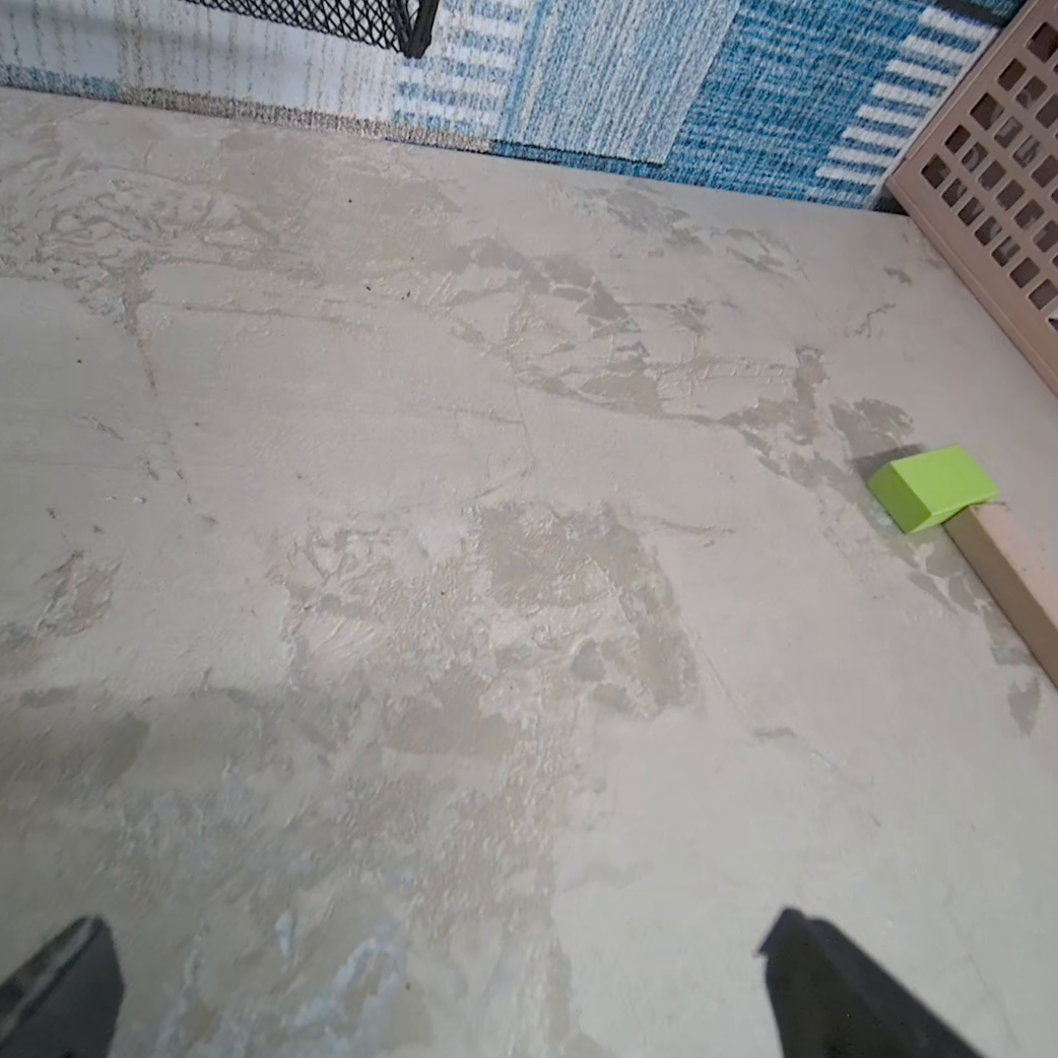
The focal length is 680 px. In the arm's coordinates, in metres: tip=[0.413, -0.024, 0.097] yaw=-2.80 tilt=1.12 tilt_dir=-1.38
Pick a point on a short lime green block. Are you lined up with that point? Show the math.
Short lime green block: pixel (928, 484)
Spot straight below the gripper: (372, 1012)
Offset right in the image ≈ 0.236 m
Offset up in the image ≈ 0.196 m
Image right, in the arm's axes = (cos(yaw), sin(yaw)) = (cos(-2.80), sin(-2.80)) = (-0.942, -0.335)
Image up, in the arm's axes = (-sin(yaw), cos(yaw)) = (0.335, -0.942)
Move = offset right * image right + offset up * image up = 0.236 * (-0.942, -0.335) + 0.196 * (0.335, -0.942) = (-0.157, -0.264) m
New position = tip + move = (0.413, -0.024) + (-0.157, -0.264) = (0.256, -0.288) m
Distance to move = sqrt((-0.157)^2 + (-0.264)^2) = 0.307 m
Lined up (within 0.02 m)? 0.307 >= 0.02, so no
